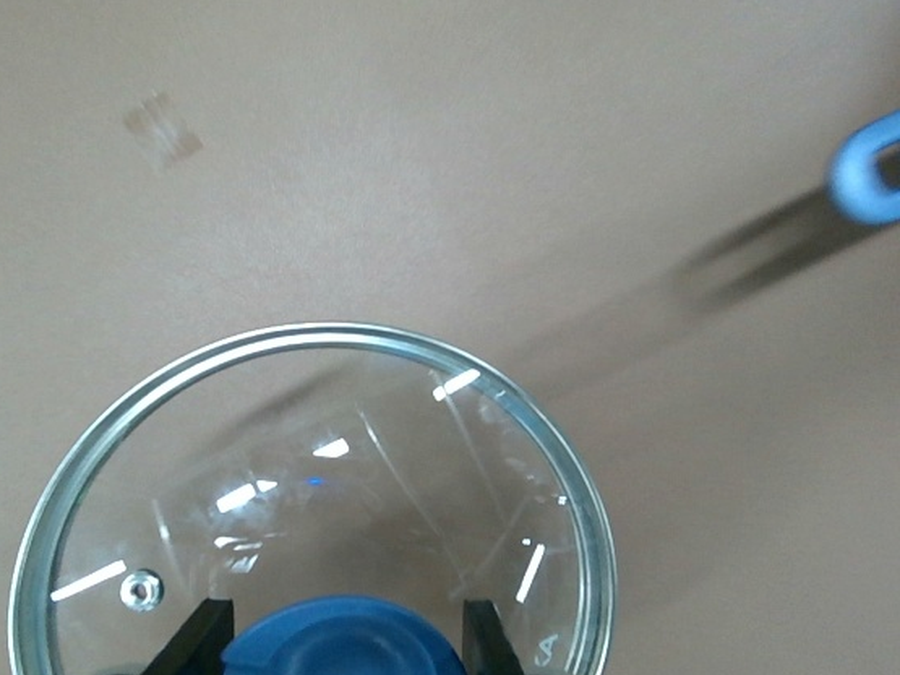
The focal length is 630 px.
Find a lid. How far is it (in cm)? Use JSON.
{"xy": [289, 464], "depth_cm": 26.9}
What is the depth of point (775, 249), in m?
0.280
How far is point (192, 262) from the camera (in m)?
0.270
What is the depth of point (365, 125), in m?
0.268
